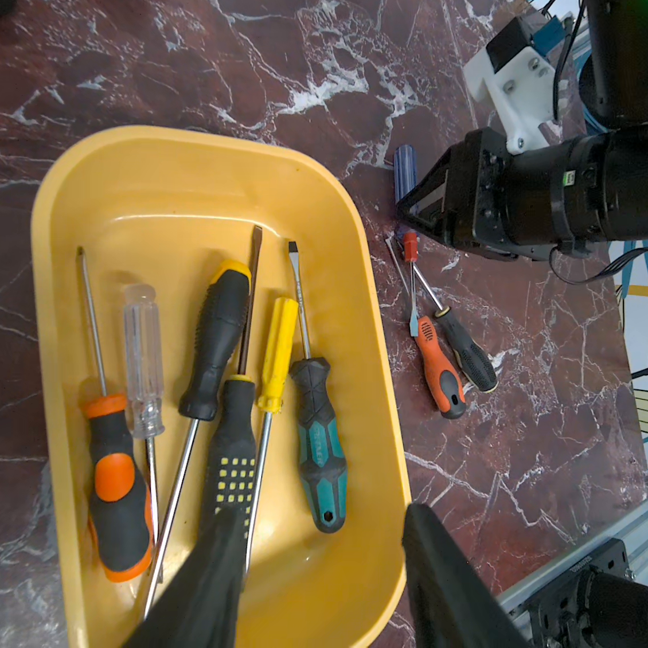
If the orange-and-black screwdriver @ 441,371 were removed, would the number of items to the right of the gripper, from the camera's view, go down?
yes
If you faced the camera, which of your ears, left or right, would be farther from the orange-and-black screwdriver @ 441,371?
right
